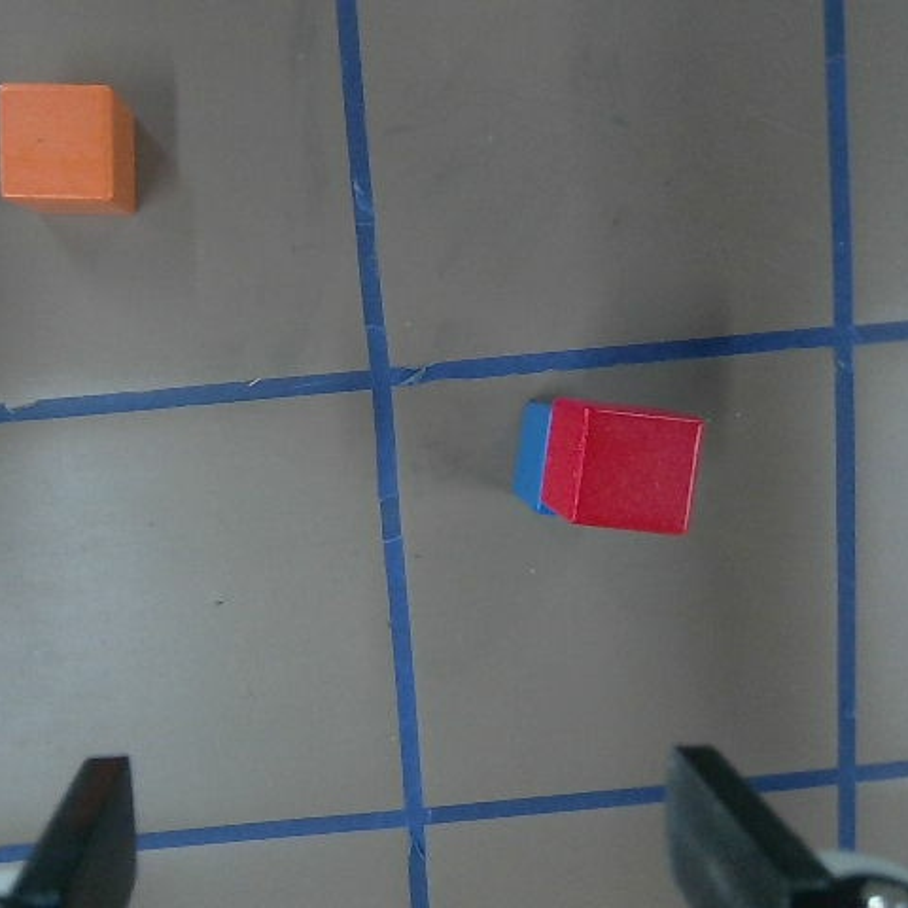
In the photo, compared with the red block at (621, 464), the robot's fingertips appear lower.
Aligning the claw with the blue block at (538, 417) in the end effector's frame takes 87mm right and 46mm up.
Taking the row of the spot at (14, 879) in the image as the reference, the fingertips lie above it.
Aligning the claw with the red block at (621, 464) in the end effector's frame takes 106mm right and 32mm up.
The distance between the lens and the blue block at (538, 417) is 419mm.
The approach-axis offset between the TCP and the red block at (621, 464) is 201mm.
